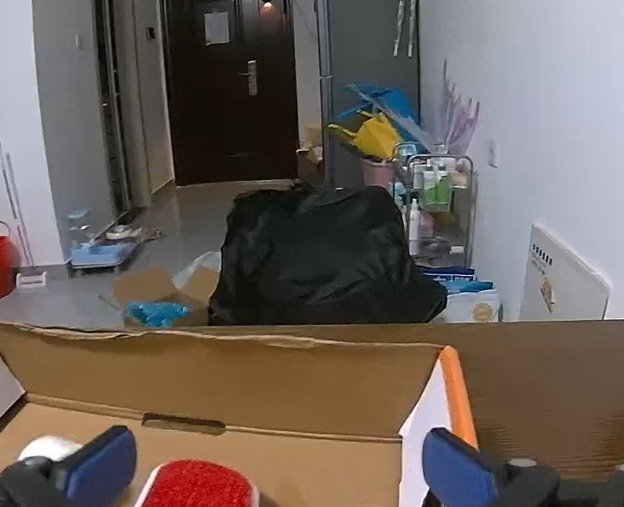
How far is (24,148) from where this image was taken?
2.30 meters

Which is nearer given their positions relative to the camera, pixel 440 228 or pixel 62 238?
pixel 440 228

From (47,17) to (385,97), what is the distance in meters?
1.84

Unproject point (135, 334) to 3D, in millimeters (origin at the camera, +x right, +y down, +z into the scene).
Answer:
(-108, 48, 293)

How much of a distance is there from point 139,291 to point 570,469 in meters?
1.77

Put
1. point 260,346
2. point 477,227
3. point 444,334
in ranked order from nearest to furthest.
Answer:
point 260,346
point 444,334
point 477,227

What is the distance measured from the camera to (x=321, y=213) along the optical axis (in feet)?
4.57

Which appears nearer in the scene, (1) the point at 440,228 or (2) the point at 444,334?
(2) the point at 444,334

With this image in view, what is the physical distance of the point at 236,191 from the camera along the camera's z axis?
166.32 inches

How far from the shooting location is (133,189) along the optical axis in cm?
371.7

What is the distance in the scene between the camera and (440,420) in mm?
230

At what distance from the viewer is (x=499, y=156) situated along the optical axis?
1542 millimetres

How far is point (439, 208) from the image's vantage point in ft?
5.67

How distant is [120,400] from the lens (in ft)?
1.03

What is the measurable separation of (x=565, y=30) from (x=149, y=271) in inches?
66.65

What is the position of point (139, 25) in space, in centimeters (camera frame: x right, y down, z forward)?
(-137.7, -192.9, 370.6)

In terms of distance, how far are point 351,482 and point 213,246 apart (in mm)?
2778

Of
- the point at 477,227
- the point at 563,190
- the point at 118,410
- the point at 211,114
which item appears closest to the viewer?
the point at 118,410

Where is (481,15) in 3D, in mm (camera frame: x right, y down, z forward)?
(606, -861, 1586)

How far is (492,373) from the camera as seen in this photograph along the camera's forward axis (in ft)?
1.18

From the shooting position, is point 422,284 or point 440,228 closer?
point 422,284

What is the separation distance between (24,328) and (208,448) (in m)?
0.15

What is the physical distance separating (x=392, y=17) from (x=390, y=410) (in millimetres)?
2721
